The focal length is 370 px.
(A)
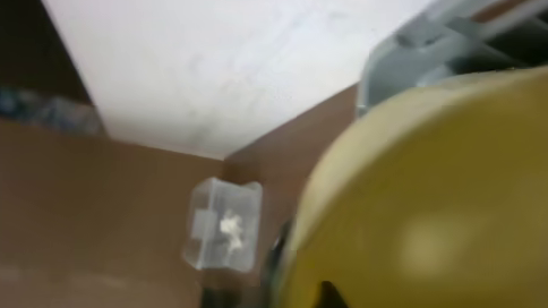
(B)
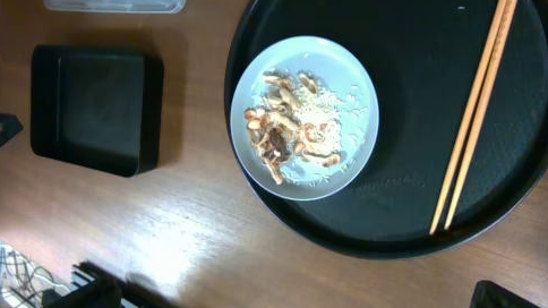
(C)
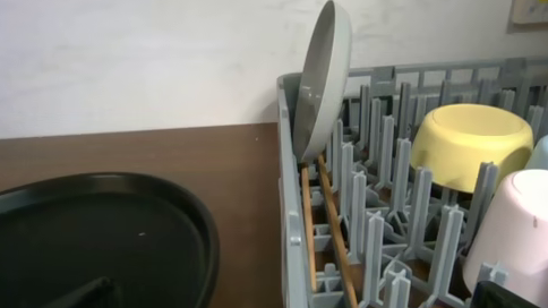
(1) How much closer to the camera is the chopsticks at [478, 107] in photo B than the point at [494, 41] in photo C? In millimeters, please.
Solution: 199 millimeters
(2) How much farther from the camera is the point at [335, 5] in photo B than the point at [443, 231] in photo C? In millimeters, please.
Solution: 172 millimeters
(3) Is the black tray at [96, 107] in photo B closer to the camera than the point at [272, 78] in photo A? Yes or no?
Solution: no
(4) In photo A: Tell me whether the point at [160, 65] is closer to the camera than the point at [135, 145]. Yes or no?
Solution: yes
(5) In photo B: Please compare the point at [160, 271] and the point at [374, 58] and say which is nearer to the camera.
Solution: the point at [374, 58]
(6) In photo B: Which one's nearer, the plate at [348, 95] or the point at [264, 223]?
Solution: the plate at [348, 95]
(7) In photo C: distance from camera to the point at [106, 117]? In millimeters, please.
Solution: about 637 millimeters
